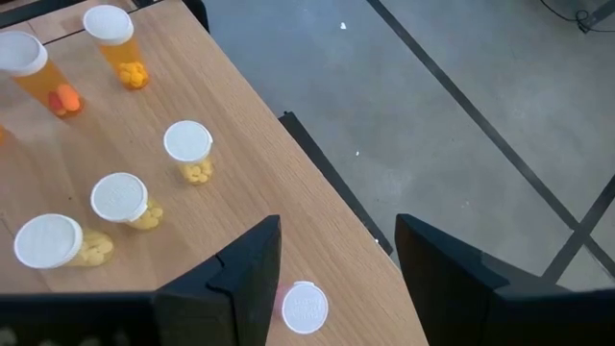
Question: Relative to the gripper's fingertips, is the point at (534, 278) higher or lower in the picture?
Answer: lower

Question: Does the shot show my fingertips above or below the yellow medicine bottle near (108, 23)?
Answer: below

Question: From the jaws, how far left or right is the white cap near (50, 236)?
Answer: left 140 millimetres

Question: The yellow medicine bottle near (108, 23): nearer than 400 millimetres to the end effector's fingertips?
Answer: yes

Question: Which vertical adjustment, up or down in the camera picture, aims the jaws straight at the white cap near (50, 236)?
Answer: down

